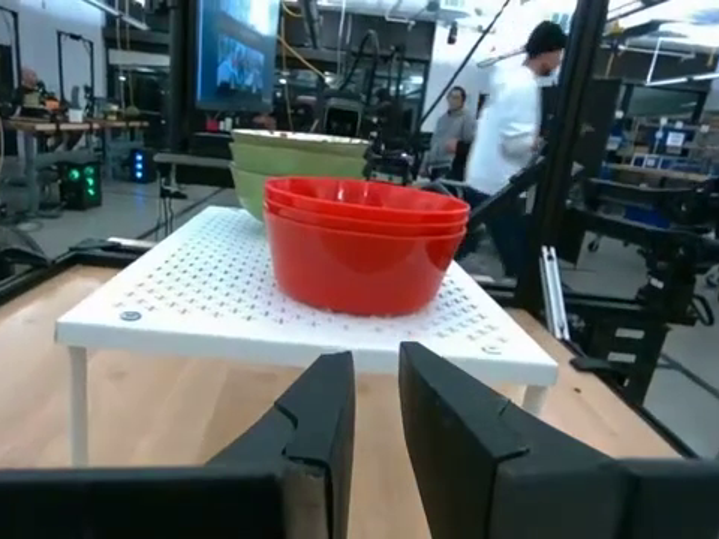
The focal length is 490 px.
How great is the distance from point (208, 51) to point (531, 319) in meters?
0.889

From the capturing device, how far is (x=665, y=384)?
2786 millimetres

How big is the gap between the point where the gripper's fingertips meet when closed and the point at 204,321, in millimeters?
144

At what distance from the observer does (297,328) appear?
9.36 inches

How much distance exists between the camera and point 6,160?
13.992 feet

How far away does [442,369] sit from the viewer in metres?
0.090

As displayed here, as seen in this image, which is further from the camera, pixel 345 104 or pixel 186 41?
pixel 186 41

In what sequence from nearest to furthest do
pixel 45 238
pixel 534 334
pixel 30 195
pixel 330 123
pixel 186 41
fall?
pixel 330 123, pixel 534 334, pixel 186 41, pixel 45 238, pixel 30 195

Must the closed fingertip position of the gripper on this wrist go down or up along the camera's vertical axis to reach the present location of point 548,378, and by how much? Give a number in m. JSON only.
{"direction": "down", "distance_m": 0.032}

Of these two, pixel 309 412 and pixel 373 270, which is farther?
pixel 373 270

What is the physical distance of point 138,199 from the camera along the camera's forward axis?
17.473 feet

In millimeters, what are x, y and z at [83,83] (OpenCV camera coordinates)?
(-3029, -2044, 5088)

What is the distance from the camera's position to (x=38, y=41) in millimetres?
4739

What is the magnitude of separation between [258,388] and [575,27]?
2.171 ft

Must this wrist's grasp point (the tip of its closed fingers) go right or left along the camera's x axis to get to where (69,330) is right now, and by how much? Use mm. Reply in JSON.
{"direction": "left", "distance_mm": 135}

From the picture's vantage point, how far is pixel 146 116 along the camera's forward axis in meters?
5.464

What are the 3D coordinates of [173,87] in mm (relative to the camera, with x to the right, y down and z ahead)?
(-422, -411, 1066)

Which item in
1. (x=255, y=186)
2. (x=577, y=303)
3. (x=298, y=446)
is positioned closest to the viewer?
(x=298, y=446)

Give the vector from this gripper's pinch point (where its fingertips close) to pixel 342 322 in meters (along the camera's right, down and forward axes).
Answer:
(-0.012, 0.007, 0.142)

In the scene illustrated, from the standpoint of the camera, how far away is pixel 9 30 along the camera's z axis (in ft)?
14.704

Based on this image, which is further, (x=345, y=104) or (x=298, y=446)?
(x=345, y=104)

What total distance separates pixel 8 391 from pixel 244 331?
1.058ft

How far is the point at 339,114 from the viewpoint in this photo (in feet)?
1.976

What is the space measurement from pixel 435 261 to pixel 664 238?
708mm

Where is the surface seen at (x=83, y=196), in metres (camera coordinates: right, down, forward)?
(-2.844, -0.748, 4.779)

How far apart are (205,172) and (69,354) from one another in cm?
98.3

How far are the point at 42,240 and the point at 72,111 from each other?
2139 mm
